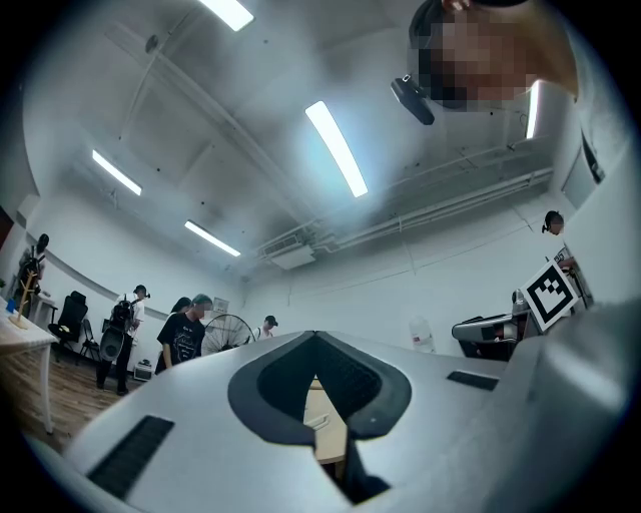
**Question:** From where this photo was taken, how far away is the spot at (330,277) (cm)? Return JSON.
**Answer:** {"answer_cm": 320.3}

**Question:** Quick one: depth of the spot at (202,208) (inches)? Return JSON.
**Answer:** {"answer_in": 103.5}

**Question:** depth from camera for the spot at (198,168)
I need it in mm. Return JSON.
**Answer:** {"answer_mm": 1970}

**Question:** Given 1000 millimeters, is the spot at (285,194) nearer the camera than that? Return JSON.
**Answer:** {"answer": false}

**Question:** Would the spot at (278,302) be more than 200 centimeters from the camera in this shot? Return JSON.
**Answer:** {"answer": true}

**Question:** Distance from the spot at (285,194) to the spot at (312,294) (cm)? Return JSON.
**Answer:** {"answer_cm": 210.9}

